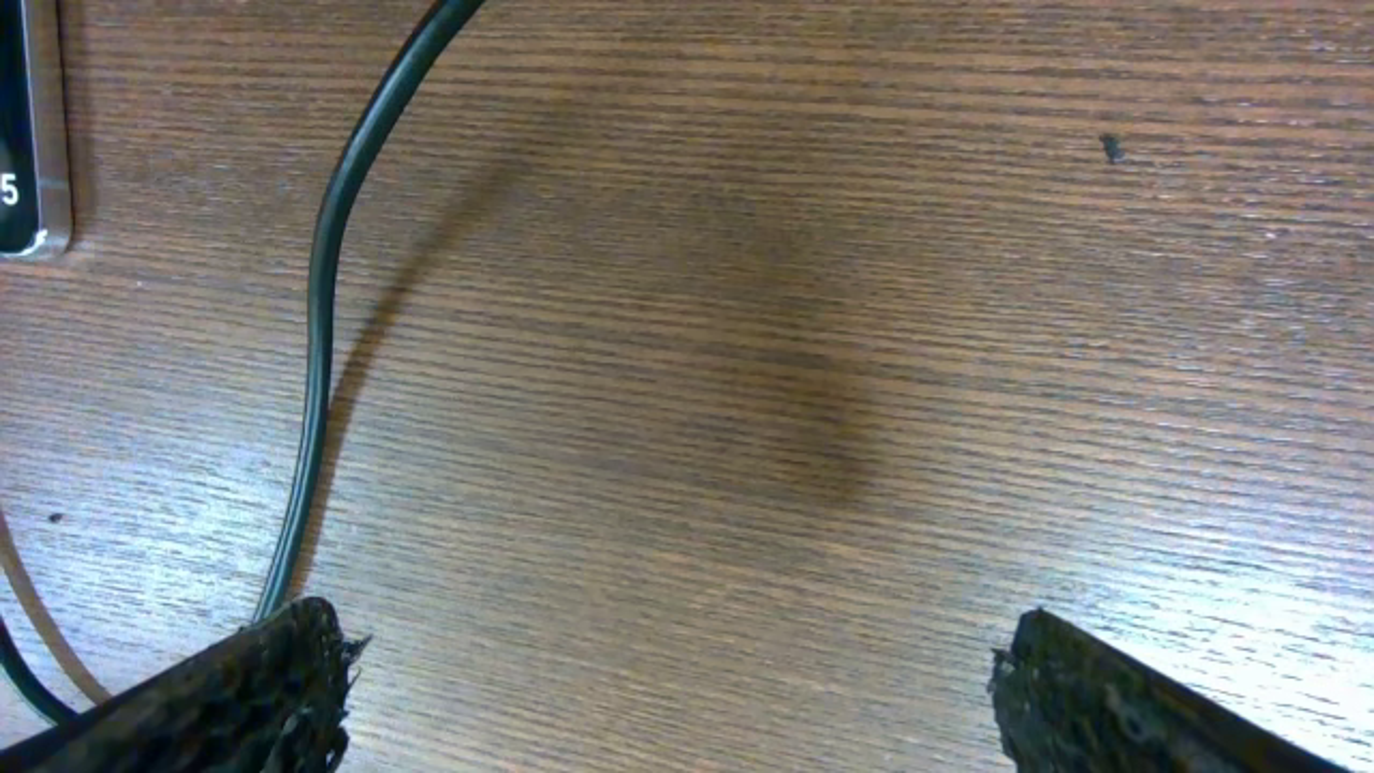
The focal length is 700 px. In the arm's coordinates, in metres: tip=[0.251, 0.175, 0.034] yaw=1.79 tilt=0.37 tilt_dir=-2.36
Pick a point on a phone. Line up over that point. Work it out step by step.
Phone: at (35, 93)
Where the gripper would land: (727, 533)
Gap right in the picture ~ -0.158 m
Gap up in the picture ~ 0.092 m
Picture right, in the arm's axes = (cos(yaw), sin(yaw)) = (cos(1.79), sin(1.79)) = (-0.217, 0.976)
Picture up, in the arm's axes = (-sin(yaw), cos(yaw)) = (-0.976, -0.217)
Move = gap right * picture right + gap up * picture up = -0.158 * (-0.217, 0.976) + 0.092 * (-0.976, -0.217) = (-0.056, -0.174) m
Goal = tip + move = (0.251, 0.175) + (-0.056, -0.174) = (0.195, 0.001) m
Length of the move = sqrt((-0.056)**2 + (-0.174)**2) = 0.183 m
Lined up already (within 0.02 m)? 0.183 >= 0.02, so no
